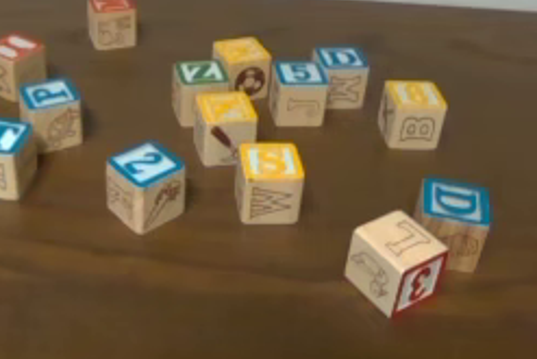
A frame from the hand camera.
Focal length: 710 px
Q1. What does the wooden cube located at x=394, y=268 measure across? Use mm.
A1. 45 mm

